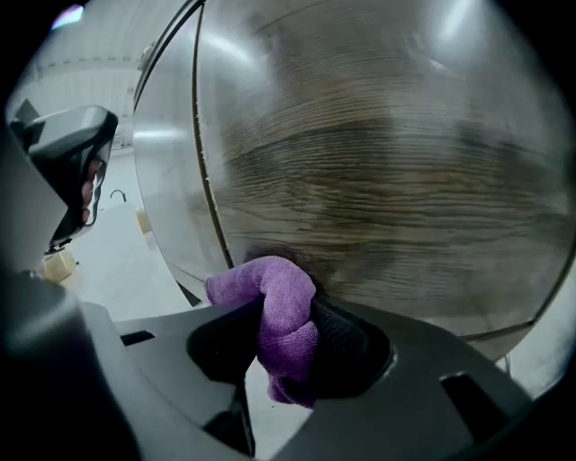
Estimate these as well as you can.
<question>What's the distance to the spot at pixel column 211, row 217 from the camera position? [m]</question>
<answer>The camera is 0.124m from the spot at pixel column 211, row 217.</answer>
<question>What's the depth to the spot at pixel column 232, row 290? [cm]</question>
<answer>Roughly 10.1cm.</answer>
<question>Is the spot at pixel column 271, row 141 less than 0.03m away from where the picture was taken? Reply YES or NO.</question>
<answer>NO</answer>
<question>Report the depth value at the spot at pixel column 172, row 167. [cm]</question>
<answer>Estimated at 13.4cm.</answer>
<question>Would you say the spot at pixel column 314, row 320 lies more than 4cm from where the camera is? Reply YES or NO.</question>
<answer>YES</answer>
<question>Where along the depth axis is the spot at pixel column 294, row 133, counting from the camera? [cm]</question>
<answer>6.6cm, roughly.</answer>
